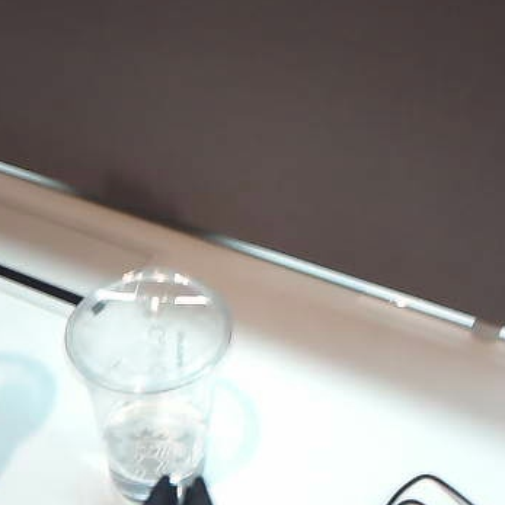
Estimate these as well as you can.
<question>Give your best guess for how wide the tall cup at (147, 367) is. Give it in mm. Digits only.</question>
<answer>80</answer>
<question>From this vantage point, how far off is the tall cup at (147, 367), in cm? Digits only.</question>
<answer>36.2</answer>
